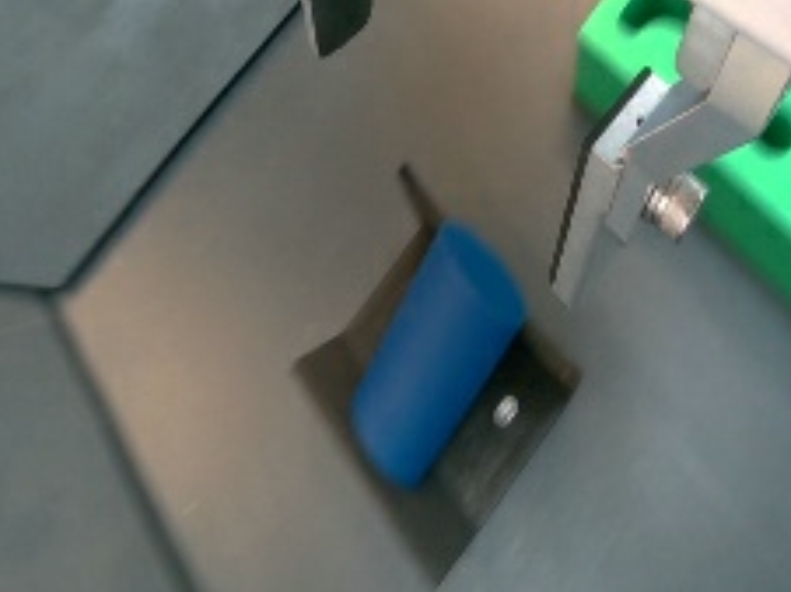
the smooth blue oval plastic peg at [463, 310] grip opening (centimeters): 5.1
